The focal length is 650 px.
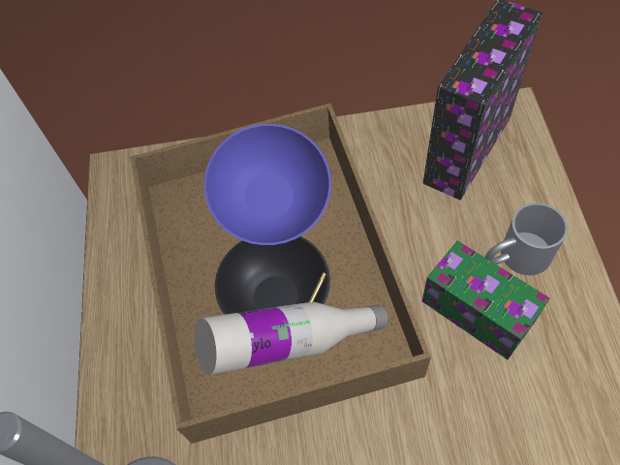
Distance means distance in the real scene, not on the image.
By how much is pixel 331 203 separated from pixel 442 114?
214 mm

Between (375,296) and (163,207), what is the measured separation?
1.123ft

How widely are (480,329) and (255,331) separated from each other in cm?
29.6

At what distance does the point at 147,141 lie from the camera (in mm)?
1803

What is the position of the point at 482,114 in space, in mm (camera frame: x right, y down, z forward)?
(204, -139, 781)

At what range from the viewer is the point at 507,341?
785mm

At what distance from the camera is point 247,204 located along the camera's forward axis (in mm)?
887

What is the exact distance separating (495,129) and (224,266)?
0.423 metres

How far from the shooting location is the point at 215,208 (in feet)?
2.762

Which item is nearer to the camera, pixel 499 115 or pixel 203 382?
pixel 203 382

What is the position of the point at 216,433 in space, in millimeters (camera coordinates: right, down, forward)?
(-113, 243, 784)

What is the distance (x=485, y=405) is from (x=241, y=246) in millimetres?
365

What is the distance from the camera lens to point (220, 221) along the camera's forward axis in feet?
2.705

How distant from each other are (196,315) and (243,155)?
0.226m

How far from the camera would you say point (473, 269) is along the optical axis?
80.5 cm

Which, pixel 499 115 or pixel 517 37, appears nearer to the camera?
pixel 517 37

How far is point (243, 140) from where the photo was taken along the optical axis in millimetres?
868

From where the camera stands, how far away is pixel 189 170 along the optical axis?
38.52 inches

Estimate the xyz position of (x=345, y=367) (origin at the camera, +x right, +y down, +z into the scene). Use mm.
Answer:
(44, 171, 827)

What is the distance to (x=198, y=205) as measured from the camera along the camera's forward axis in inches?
37.88
